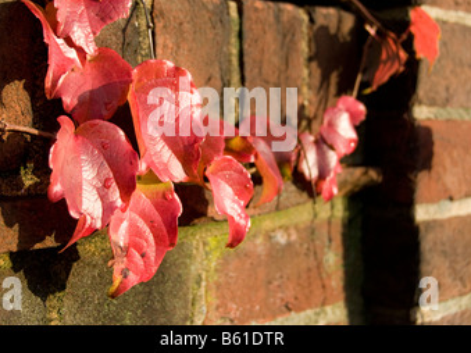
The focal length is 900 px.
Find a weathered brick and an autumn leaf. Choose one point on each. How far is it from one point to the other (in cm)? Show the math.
Weathered brick: at (136, 299), depth ≈ 58.2 cm
Autumn leaf: at (92, 171), depth ≈ 50.3 cm
Difference in the image plane ≈ 8.8 cm
Depth difference = 58.2 − 50.3 = 7.9 cm
Distance = √(difference in the image plane² + depth difference²) = √(8.8² + 7.9²) = 11.8 cm
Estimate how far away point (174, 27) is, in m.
0.586
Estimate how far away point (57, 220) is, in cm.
52.0
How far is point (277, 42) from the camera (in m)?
0.644
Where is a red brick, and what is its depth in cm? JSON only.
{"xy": [278, 274], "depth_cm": 65.9}
